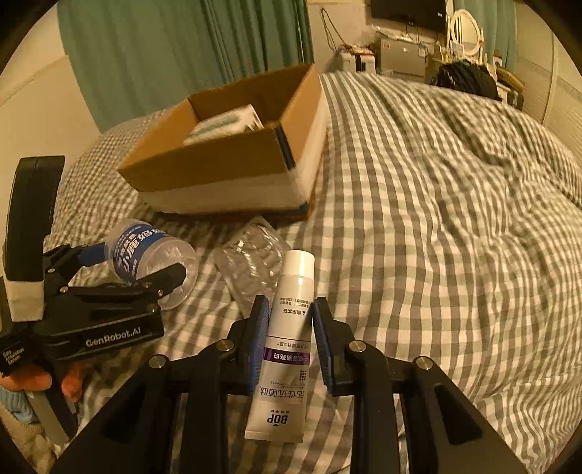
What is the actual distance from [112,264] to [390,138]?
370 mm

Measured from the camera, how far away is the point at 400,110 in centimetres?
31.8

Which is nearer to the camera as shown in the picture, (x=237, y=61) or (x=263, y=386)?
(x=263, y=386)

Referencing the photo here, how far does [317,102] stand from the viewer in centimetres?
23.2

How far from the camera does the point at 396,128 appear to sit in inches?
11.69

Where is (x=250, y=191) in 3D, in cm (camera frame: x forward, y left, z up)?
(20.1, 3.7, 4.2)

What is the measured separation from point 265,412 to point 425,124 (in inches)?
16.69

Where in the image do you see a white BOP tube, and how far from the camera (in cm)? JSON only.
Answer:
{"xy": [286, 346], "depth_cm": 10.1}

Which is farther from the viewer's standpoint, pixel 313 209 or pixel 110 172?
pixel 110 172

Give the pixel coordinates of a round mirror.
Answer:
(465, 21)

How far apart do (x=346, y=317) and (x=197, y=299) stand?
0.139m

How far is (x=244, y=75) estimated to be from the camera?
6.107 feet

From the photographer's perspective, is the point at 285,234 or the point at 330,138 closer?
the point at 285,234

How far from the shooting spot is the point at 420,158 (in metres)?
0.260

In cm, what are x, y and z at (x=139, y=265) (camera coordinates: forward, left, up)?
(14.2, 11.5, -2.1)

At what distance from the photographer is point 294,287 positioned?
0.392ft

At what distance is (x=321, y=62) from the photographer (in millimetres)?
1677

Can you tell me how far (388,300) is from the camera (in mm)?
152

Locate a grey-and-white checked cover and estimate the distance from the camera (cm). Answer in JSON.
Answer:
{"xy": [436, 218], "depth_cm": 20.3}

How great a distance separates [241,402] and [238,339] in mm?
101
